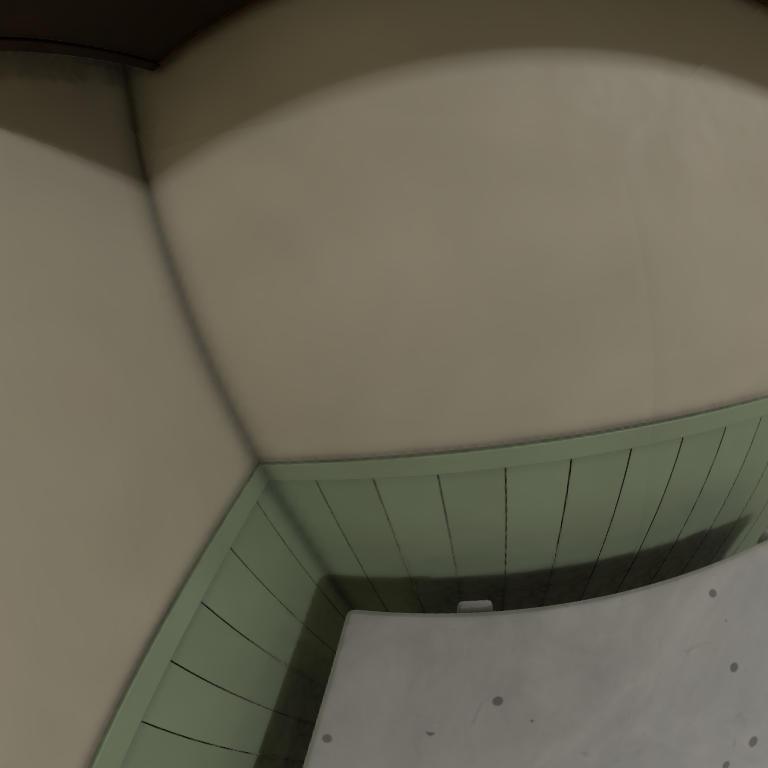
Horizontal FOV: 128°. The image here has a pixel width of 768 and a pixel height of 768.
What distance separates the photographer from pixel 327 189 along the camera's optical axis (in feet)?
0.962

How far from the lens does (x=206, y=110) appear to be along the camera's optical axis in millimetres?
257

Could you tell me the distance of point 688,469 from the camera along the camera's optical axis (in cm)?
36.6

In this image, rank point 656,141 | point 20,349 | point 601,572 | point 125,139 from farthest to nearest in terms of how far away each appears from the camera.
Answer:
point 601,572, point 125,139, point 656,141, point 20,349

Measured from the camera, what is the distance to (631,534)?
44.8cm

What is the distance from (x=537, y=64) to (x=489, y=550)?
2.144 ft

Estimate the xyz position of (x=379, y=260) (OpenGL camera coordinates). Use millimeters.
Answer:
(-4, 121, -322)

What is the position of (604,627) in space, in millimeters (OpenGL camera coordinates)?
(270, -298, -283)

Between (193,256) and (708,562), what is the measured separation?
1.165 metres

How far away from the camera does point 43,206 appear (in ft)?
0.579

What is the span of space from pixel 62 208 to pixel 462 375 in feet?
1.533

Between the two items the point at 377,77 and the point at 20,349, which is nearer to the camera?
the point at 20,349

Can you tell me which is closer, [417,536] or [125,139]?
[125,139]

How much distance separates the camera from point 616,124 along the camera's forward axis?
0.671 feet

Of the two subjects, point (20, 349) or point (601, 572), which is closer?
point (20, 349)

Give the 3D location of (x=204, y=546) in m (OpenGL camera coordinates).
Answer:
(-0.224, -0.203, -0.354)

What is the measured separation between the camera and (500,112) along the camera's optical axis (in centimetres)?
22.9

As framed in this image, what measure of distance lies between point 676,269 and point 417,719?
22.46 inches

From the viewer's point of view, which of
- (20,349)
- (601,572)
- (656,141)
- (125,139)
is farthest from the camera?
(601,572)

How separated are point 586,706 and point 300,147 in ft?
2.168

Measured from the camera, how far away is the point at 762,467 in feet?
1.091

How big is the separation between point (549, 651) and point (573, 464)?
0.244 meters

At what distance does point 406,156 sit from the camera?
266 millimetres
